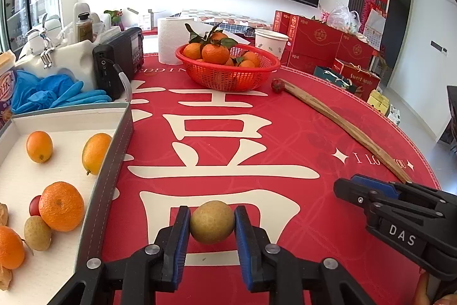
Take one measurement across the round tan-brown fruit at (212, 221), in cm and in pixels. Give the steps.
Real size ≈ 2.5 cm
Edges: (212, 200), (212, 244)
Apparent size = 244 - 200 = 44 px
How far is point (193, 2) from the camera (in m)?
1.300
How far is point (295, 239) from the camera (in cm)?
13.5
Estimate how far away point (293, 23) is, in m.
1.035
